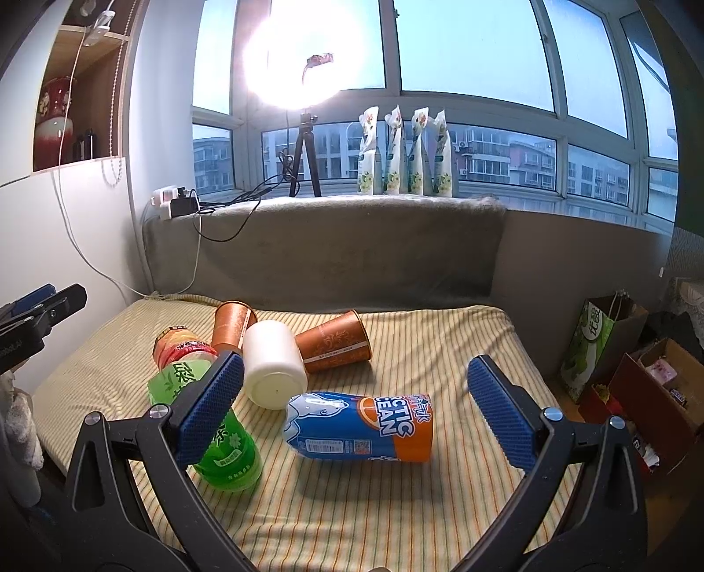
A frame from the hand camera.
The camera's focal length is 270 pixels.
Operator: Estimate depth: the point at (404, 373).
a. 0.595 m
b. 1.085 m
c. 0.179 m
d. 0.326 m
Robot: d.
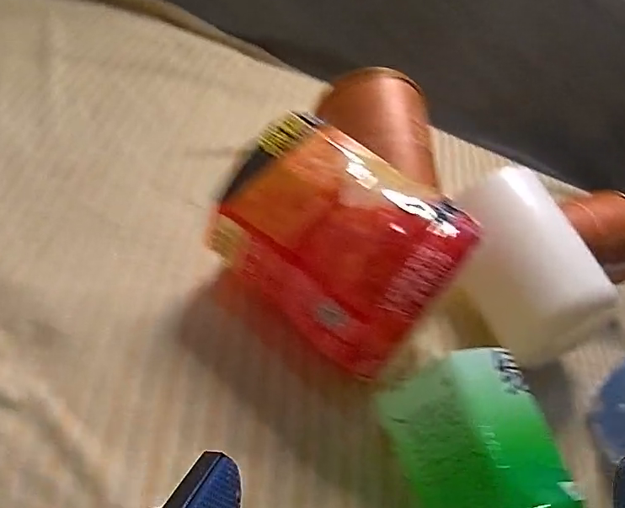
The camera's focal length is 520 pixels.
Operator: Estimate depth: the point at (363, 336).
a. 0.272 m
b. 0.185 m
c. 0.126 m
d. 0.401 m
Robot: b.
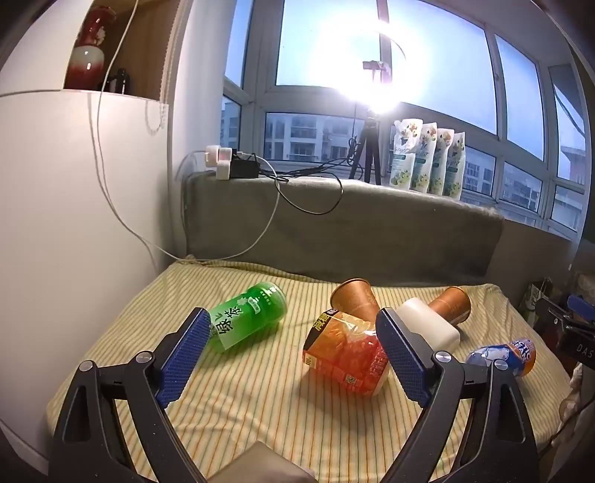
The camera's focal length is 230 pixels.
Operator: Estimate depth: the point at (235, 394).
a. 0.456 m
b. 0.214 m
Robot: b.
